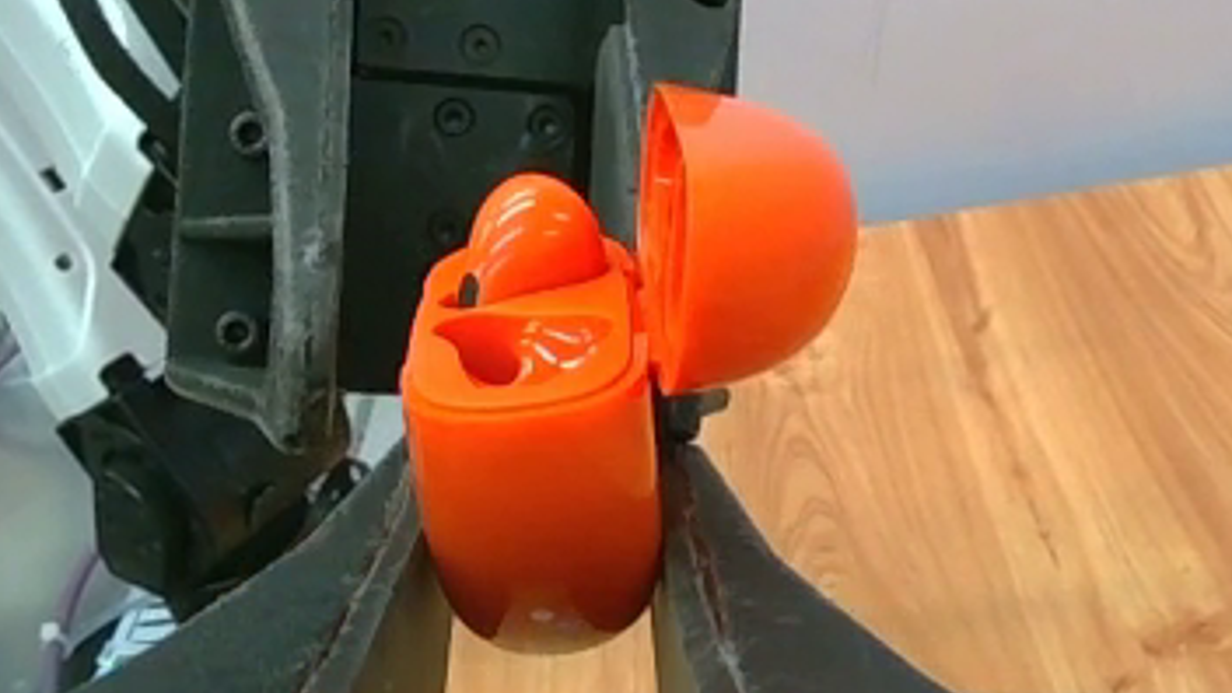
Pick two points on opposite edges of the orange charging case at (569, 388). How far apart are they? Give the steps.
True size: about 4.8 cm
Opposite edges: (444, 586), (751, 105)
Size in pixels = sqrt((751 - 444)^2 + (586 - 105)^2) = 571 px
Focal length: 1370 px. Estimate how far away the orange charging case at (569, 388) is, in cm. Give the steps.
Distance from the camera = focal length * true size / size in pixels = 1370 * 4.8 / 571 = 11.5 cm
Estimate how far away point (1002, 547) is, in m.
0.512
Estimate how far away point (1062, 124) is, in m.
0.743
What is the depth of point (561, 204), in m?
0.130
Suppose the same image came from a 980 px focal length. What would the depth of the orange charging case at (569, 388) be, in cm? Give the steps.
Distance from the camera = focal length * true size / size in pixels = 980 * 4.8 / 571 = 8.2 cm
